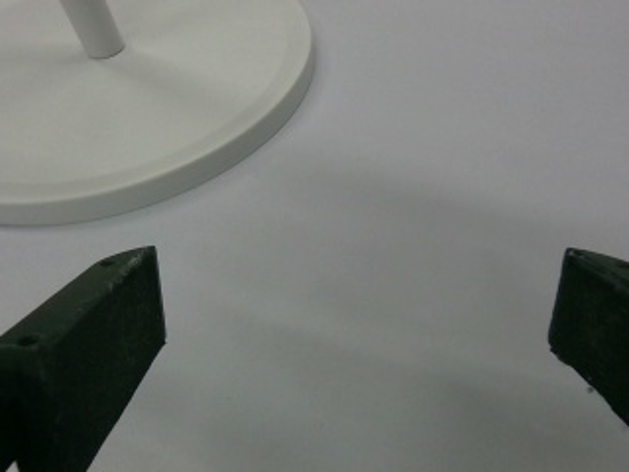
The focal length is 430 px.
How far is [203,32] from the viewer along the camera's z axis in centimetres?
21.8

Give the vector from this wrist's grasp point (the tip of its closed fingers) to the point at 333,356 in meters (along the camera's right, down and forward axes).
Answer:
(-0.004, 0.028, 0.009)

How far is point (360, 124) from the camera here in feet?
0.598

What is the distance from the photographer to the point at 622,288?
0.068m

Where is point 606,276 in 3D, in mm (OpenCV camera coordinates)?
(49, 7, 71)

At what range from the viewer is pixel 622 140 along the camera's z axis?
0.170 m

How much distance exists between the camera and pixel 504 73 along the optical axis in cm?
20.1

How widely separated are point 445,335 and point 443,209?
1.91 inches

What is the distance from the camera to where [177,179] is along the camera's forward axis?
15.9 centimetres

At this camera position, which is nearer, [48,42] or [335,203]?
[335,203]

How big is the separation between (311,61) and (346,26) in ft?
0.160

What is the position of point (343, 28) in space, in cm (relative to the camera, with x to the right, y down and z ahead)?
(1.6, -11.3, 23.2)

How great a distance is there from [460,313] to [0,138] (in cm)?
19.0

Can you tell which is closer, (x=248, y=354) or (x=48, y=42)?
(x=248, y=354)

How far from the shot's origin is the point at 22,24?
0.233 m

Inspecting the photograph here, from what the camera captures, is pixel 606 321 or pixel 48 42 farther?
pixel 48 42

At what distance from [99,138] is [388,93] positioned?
0.125 metres

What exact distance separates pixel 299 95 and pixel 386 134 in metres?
0.044

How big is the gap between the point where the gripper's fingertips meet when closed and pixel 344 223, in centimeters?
4.0

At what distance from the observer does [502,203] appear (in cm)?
15.3

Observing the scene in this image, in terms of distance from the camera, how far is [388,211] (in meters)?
0.153

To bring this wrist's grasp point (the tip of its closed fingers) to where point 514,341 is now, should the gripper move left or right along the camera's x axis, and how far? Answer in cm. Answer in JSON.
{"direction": "right", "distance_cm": 4.8}

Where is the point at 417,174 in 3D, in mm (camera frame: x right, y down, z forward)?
(40, -24, 164)

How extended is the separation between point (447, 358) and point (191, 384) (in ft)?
0.236

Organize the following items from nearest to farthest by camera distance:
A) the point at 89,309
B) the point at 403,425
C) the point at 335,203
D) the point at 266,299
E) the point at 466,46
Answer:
the point at 89,309 < the point at 403,425 < the point at 266,299 < the point at 335,203 < the point at 466,46

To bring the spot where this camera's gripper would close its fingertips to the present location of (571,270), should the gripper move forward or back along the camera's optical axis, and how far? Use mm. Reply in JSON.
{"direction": "back", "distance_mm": 35}

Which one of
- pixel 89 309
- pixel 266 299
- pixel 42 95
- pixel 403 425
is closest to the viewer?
pixel 89 309
